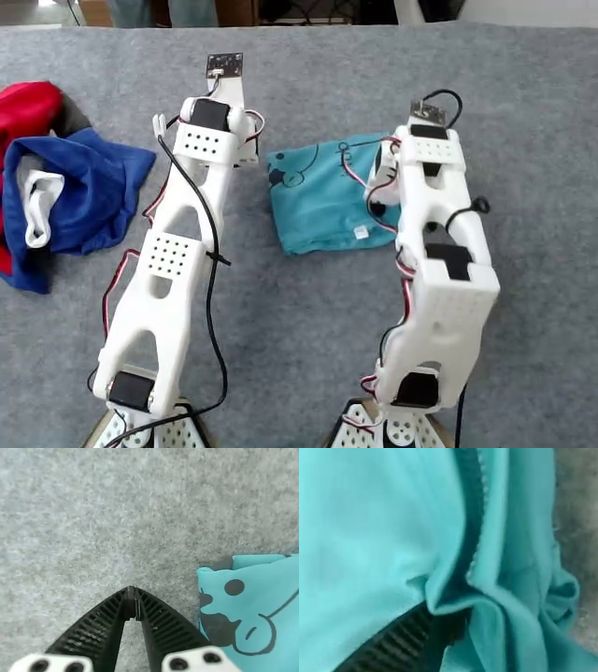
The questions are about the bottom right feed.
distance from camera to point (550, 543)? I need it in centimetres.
About 10.0 cm.
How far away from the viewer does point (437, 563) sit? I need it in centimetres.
About 11.4 cm.
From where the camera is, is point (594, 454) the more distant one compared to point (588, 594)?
No.
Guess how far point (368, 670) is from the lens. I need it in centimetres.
About 9.3 cm.
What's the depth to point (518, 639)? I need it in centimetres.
About 10.6 cm.
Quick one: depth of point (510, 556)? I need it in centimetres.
About 10.2 cm.
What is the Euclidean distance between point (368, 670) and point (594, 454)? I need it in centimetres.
About 7.9 cm.
